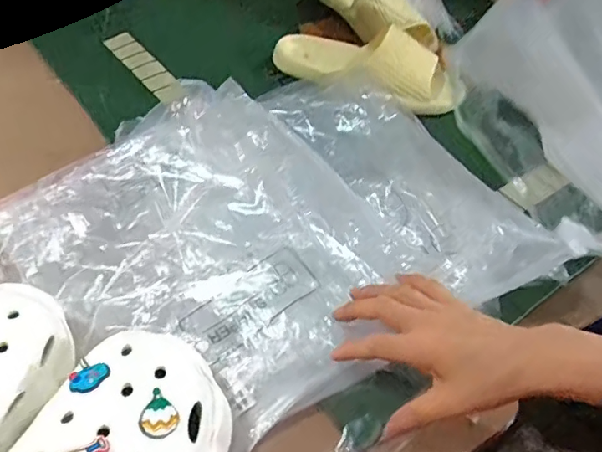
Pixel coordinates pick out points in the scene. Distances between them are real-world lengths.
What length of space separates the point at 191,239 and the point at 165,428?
0.669 feet

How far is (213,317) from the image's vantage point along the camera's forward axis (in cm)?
45.6

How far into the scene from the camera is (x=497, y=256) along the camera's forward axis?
0.46m

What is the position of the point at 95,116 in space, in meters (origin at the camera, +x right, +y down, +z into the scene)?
(-0.255, -0.136, 0.651)

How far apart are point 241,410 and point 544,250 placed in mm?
299

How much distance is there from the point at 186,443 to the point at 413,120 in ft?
1.39

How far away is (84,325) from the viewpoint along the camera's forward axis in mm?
447

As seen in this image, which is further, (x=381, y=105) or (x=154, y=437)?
(x=381, y=105)

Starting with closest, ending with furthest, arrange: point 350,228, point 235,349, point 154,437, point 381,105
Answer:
point 154,437 → point 235,349 → point 350,228 → point 381,105

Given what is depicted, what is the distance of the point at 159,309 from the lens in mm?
449

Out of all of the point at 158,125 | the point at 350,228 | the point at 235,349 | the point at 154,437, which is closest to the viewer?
the point at 154,437

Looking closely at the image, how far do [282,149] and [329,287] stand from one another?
0.16 m

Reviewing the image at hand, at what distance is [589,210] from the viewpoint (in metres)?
0.57

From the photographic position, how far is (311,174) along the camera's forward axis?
0.52 meters

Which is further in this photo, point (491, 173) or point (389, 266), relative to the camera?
point (491, 173)

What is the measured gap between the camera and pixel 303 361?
0.42 m

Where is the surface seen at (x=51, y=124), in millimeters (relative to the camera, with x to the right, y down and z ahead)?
(-309, -126, 648)

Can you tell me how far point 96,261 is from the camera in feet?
1.58

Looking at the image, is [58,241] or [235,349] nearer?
[235,349]

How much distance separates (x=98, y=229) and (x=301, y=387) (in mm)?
248

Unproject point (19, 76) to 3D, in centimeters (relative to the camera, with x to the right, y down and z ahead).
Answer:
(-38.3, -20.3, 71.3)

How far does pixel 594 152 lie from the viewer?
1.849 ft

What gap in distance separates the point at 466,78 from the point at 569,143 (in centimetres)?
14.6
